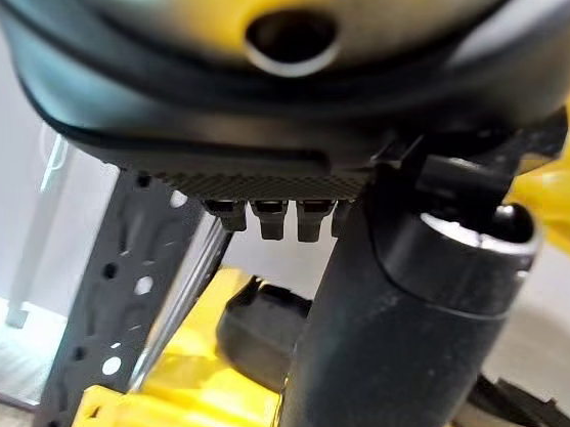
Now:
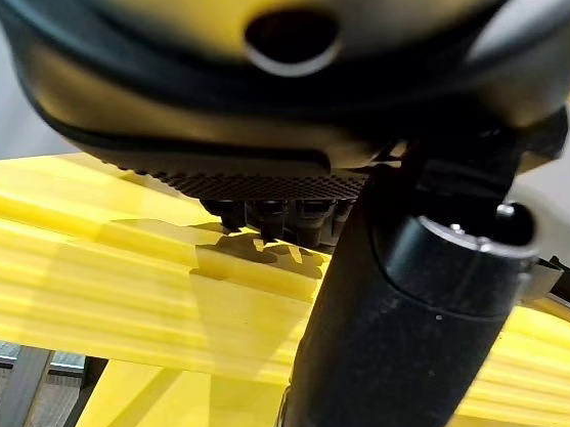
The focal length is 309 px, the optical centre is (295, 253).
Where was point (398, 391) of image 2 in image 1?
on the gripper
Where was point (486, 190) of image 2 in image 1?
on the gripper
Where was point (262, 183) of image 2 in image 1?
on the gripper
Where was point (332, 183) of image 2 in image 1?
on the gripper
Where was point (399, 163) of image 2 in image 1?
on the gripper
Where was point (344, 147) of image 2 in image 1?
on the gripper
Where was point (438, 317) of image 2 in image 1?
on the gripper
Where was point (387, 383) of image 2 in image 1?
on the gripper
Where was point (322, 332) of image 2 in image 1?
on the gripper
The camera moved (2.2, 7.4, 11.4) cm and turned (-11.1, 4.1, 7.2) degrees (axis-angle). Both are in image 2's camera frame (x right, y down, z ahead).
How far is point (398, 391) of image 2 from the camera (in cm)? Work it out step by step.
Same point in image 1: it moves with the camera, so can't triangulate
Estimated depth ≈ 6.5 cm
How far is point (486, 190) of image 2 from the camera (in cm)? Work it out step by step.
Same point in image 1: it moves with the camera, so can't triangulate
Estimated depth ≈ 5.6 cm
